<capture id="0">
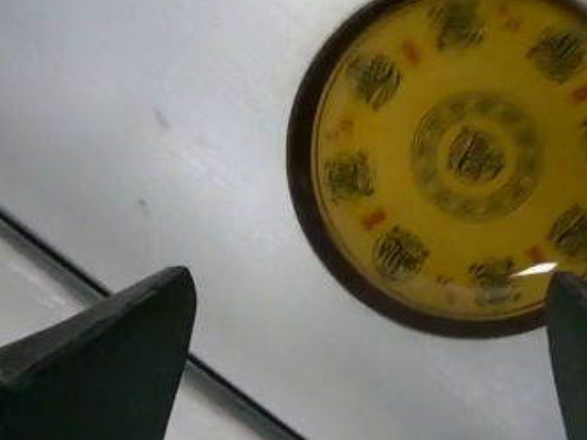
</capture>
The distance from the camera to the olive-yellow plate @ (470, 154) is 28.7 centimeters.
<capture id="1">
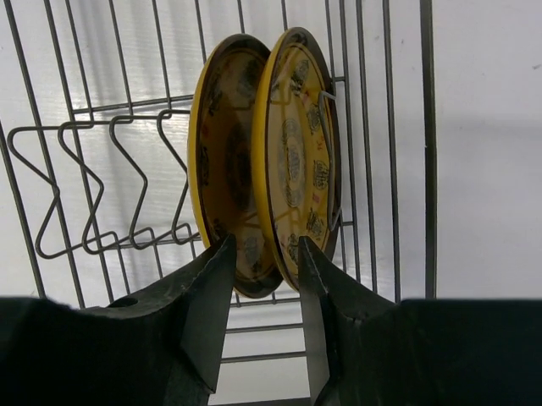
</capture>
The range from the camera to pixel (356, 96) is 26.3 centimeters.
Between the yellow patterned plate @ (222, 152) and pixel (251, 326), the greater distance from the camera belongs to pixel (251, 326).
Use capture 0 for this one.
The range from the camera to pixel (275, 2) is 29.4 centimeters.
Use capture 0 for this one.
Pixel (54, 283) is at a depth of 34.6 centimeters.
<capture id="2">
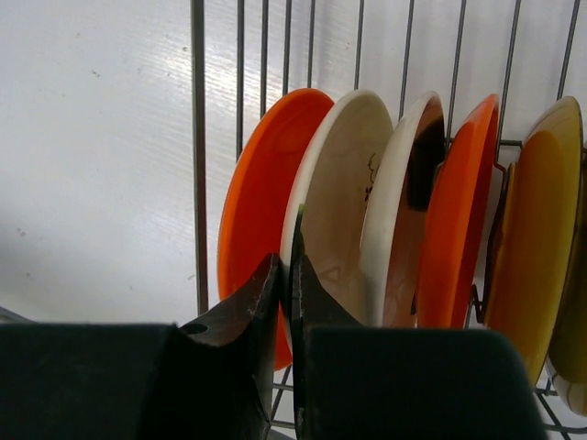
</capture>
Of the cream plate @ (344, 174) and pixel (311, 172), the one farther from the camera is the cream plate @ (344, 174).
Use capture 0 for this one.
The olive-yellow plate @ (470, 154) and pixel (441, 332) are 8.1 centimeters apart.
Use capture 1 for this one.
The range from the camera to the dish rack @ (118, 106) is 26.5 centimeters.
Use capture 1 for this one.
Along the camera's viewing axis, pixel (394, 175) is 27.5 centimeters out.
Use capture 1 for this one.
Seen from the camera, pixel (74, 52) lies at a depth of 25.9 centimeters.
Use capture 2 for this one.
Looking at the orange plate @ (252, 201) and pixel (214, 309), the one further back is the orange plate @ (252, 201).
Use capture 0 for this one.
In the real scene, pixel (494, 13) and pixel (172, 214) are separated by 16.8 centimeters, point to point.
